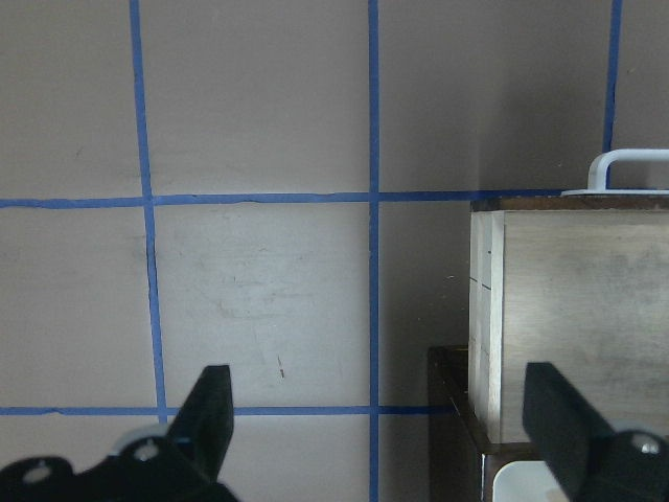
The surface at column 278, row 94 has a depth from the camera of 19.5 inches.
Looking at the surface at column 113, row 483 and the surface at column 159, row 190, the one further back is the surface at column 159, row 190.
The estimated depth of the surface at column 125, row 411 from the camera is 21.6 inches.
